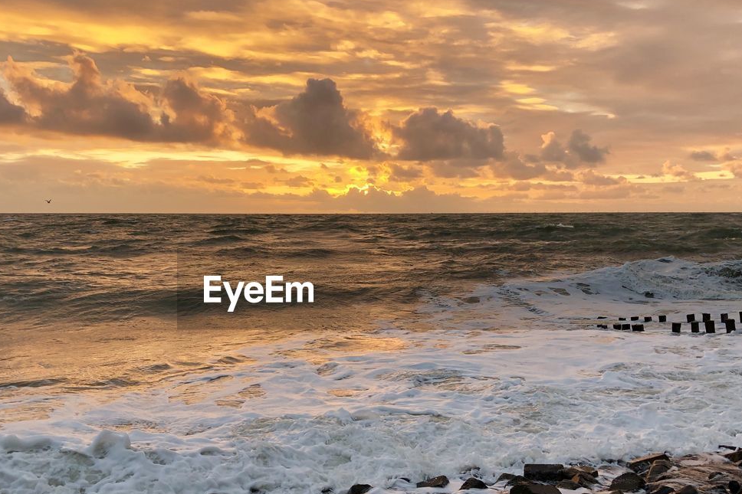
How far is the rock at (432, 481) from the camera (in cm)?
673.2
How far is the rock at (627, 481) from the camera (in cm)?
646.9
